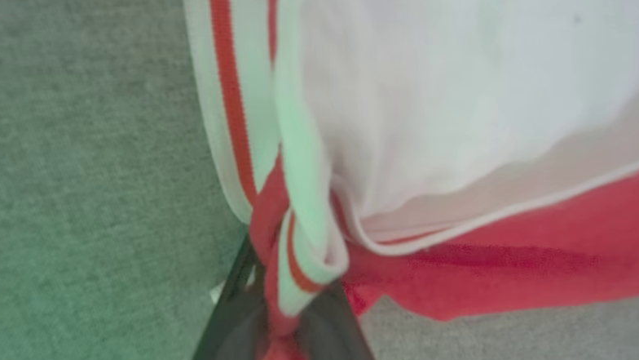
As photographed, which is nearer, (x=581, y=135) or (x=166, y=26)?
(x=166, y=26)

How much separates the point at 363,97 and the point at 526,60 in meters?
0.039

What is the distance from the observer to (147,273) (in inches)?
3.53

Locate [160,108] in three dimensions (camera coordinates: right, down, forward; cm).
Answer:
(-3.2, -1.4, 7.8)

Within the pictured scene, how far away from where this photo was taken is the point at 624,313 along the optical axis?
141 millimetres

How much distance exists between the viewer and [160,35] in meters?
0.073

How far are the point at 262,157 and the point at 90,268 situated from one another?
46 mm

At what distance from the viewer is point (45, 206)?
0.078 m

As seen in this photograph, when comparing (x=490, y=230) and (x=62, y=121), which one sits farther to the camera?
(x=490, y=230)

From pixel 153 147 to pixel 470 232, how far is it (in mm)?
79

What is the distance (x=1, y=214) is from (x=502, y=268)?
4.79 inches

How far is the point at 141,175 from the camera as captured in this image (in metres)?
0.081

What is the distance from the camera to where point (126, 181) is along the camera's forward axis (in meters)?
0.081

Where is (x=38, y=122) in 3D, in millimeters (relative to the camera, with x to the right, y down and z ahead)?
(-54, -11, 72)

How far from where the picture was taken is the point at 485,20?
0.084m

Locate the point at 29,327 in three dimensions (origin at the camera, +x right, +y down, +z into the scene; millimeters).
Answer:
(-66, 34, 86)

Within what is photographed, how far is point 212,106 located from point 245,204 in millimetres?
23

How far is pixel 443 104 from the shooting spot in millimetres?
89

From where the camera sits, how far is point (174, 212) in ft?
0.282

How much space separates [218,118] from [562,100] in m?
0.080
